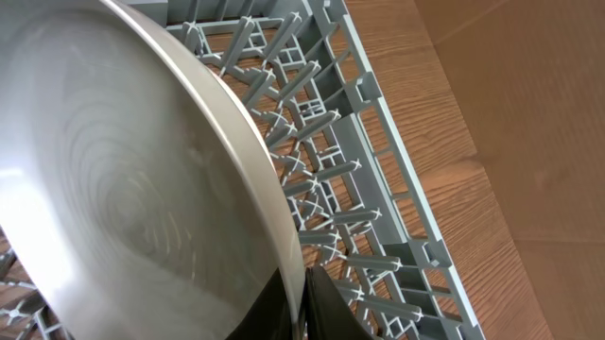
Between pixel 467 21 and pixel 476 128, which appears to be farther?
pixel 476 128

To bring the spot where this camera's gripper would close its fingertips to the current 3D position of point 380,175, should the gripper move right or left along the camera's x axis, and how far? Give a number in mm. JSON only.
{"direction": "right", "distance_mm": 91}

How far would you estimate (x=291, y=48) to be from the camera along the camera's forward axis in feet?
1.23

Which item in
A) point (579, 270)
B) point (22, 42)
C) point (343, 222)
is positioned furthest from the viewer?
point (579, 270)

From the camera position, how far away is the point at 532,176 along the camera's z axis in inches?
19.16

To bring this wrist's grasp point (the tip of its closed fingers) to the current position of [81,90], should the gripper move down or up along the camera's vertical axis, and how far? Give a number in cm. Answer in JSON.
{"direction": "up", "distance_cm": 6.7}

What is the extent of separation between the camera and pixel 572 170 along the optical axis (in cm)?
44.4

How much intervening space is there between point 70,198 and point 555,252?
0.64 metres

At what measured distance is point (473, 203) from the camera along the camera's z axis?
1.646ft

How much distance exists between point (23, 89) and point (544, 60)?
570 millimetres

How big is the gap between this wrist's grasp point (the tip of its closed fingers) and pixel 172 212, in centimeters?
6.9

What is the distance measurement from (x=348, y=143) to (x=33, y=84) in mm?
292

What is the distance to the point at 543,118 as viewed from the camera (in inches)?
17.84

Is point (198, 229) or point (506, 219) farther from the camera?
point (506, 219)

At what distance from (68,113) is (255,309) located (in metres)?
0.13

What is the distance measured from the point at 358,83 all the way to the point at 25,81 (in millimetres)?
276

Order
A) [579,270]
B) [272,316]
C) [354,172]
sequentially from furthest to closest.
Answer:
[579,270]
[354,172]
[272,316]

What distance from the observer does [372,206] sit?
1.204 ft

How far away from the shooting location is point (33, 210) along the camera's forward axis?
15.9 cm

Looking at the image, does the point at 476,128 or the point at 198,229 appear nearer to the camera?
the point at 198,229

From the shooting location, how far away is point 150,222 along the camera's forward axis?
141 mm

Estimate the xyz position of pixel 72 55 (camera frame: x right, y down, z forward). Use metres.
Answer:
(-0.089, -0.044, 0.119)

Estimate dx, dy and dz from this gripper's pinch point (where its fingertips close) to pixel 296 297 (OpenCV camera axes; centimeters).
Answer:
(-0.1, -0.4, -2.2)

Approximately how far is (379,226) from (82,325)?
0.973ft

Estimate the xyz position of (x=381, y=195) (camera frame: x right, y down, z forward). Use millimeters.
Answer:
(94, 32, 352)

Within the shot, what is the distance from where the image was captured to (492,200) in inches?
20.86

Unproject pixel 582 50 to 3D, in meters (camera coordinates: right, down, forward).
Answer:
(0.370, -0.154, 0.397)
